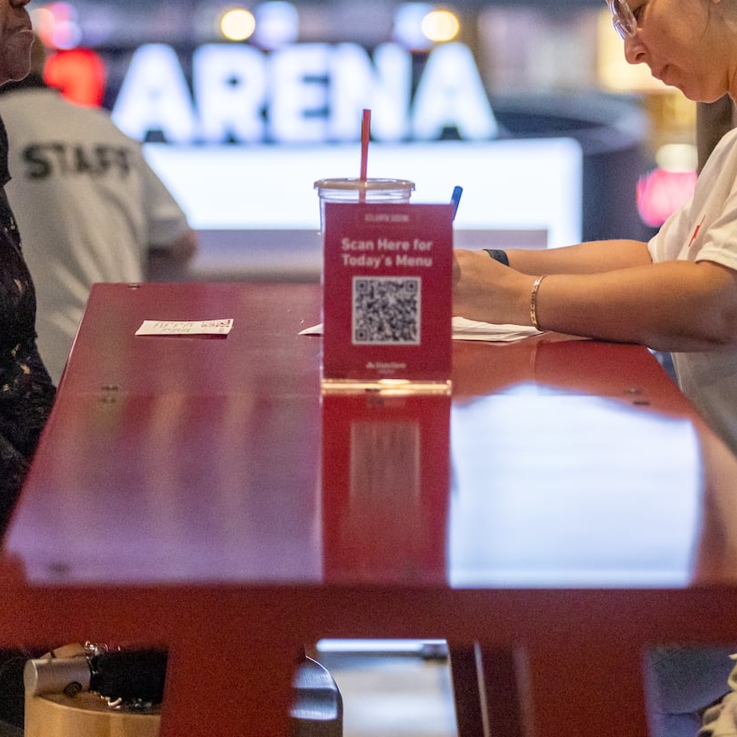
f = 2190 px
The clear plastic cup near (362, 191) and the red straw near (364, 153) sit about 6 cm from each other.
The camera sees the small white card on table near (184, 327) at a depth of 232 cm.
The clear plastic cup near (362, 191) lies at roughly 217 cm from the camera.
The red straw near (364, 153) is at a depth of 222 cm.
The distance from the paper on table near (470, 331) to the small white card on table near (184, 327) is 30 cm.
